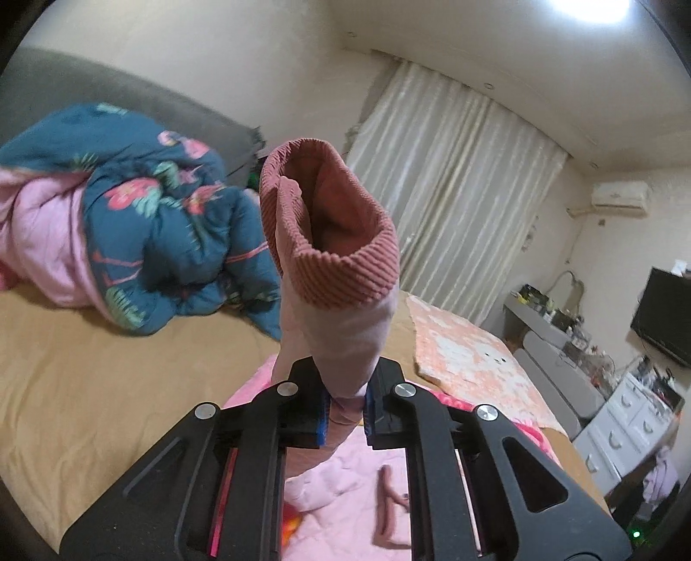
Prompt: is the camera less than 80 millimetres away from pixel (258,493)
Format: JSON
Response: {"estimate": true}

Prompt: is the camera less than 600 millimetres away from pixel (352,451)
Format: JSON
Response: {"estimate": true}

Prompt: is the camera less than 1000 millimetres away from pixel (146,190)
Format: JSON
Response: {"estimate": true}

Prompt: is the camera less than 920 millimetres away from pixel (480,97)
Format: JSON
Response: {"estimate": false}

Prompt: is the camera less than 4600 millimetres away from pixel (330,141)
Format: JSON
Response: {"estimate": true}

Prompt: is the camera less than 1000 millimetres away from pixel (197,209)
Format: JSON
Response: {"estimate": true}

